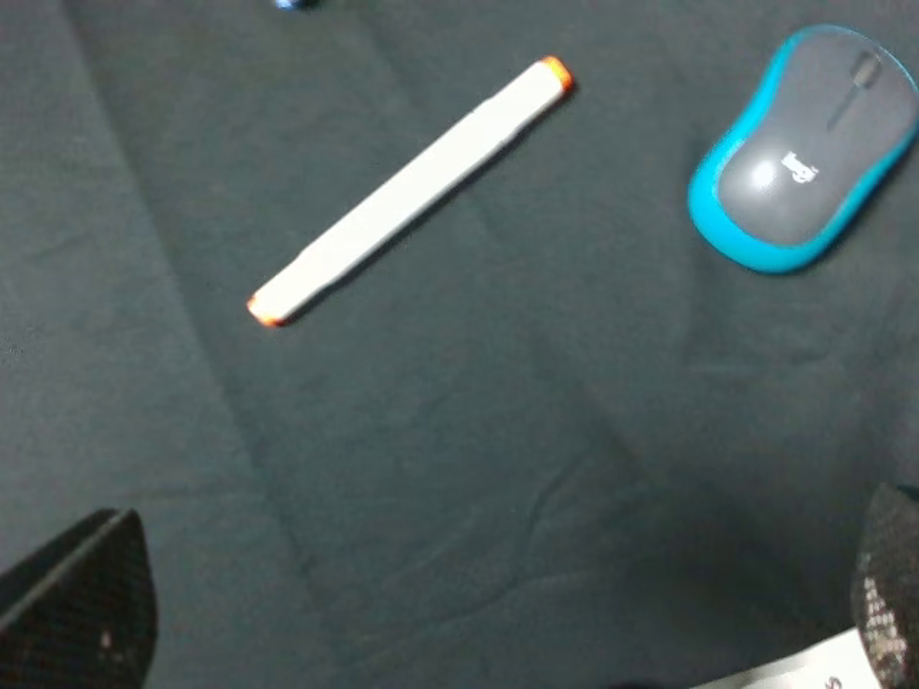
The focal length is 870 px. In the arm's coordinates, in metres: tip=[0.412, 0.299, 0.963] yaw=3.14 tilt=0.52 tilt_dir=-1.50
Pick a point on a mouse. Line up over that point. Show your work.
Mouse: at (827, 122)
Spot straight below the gripper: (500, 489)
Error right in the picture ≈ 0.118 m
Error up in the picture ≈ 0.129 m
Picture right, in the arm's axes = (cos(yaw), sin(yaw)) = (cos(3.14), sin(3.14)) = (-1.000, 0.002)
Picture up, in the arm's axes = (-sin(yaw), cos(yaw)) = (-0.002, -1.000)
Move = error right × picture right + error up × picture up = 0.118 × (-1.000, 0.002) + 0.129 × (-0.002, -1.000) = (-0.118, -0.129) m
New position = tip + move = (0.412, 0.299) + (-0.118, -0.129) = (0.294, 0.170) m
Distance to move = √((-0.118)² + (-0.129)²) = 0.175 m
Lined up before the move (within 0.02 m)? 0.175 ≥ 0.02, so no
